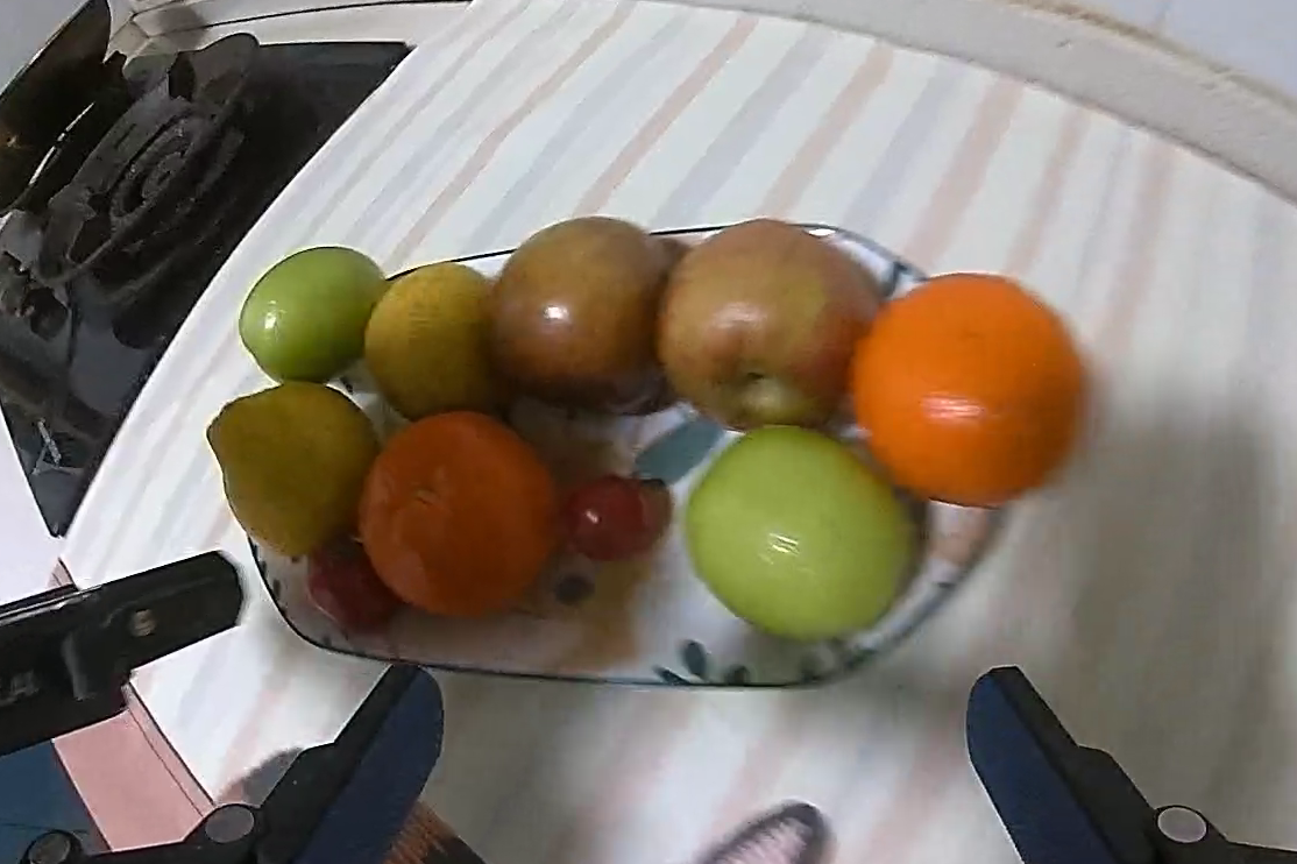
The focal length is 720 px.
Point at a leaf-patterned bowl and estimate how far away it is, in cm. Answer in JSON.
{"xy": [600, 623], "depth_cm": 22.4}
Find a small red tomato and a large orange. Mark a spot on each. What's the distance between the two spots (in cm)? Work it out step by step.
Small red tomato: at (612, 518), depth ≈ 22.1 cm
Large orange: at (969, 387), depth ≈ 16.4 cm
Gap across the image ≈ 9.8 cm
Depth gap = 22.1 − 16.4 = 5.7 cm
Straight-line distance = √(gap across the image² + depth gap²) = √(9.8² + 5.7²) = 11.3 cm
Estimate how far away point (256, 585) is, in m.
0.27
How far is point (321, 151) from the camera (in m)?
0.38
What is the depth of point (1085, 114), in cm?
27.8
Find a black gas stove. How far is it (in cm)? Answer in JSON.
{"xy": [172, 161], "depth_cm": 41.3}
